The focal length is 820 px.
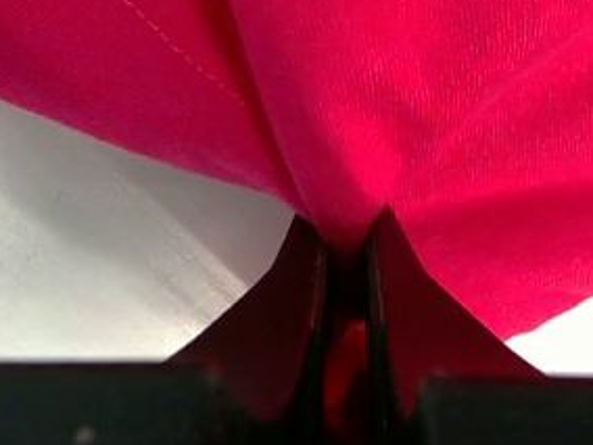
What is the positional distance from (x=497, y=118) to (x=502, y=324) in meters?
0.056

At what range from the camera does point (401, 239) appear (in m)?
0.124

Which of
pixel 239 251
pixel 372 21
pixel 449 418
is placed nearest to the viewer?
pixel 449 418

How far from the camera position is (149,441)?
0.034m

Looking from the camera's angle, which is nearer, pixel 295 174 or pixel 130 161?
pixel 295 174

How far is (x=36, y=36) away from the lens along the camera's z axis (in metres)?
0.107

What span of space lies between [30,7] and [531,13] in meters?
0.066

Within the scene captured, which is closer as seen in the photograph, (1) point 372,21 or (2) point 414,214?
(1) point 372,21

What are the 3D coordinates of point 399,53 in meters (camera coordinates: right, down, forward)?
(0.014, -0.023, 0.109)

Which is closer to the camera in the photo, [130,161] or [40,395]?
[40,395]

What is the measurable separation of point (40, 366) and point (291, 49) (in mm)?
77

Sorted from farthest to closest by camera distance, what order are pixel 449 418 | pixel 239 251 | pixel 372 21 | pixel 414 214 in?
pixel 239 251 → pixel 414 214 → pixel 372 21 → pixel 449 418

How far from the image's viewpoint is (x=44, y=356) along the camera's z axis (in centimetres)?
15.9

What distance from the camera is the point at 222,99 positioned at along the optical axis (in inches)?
4.46

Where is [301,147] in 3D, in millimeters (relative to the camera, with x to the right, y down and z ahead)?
(1, -11, 115)

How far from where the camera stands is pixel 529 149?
0.131 meters

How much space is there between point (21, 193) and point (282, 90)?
52mm

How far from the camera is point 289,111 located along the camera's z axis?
0.112 meters

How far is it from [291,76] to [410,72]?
0.017 metres

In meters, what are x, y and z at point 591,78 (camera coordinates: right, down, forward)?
(0.047, -0.023, 0.124)

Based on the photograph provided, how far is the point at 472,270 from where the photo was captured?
0.497ft

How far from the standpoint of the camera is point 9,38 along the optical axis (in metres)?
0.107
